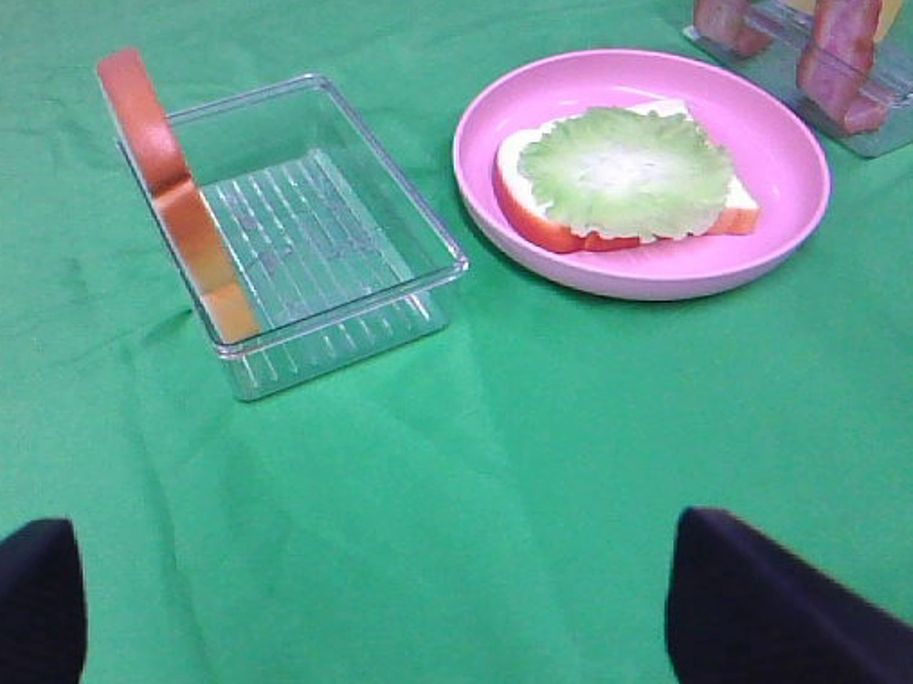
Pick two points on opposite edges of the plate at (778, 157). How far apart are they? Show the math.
Physical size ≈ 20.8 cm
Edge pixels: (456, 174), (829, 174)
Size in pixels = 829 - 456 = 373 px
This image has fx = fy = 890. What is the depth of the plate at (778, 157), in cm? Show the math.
Depth = focal length · physical size / size in pixels = 890 · 20.8 / 373 = 49.6 cm
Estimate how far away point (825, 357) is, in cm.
45.5
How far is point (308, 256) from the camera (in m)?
0.512
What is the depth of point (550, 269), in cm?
47.9
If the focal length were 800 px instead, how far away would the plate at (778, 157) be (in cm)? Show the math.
Depth = focal length · physical size / size in pixels = 800 · 20.8 / 373 = 44.6 cm
